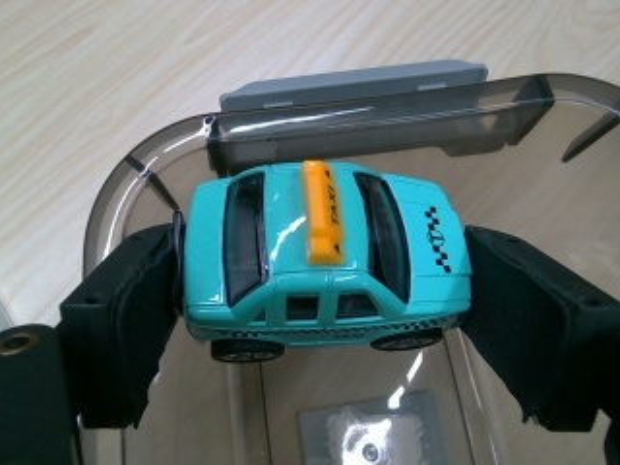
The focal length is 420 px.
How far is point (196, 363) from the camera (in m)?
0.223
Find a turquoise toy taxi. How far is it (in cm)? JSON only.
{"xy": [320, 258], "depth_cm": 7.7}
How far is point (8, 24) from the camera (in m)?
0.286
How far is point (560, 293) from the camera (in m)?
0.068
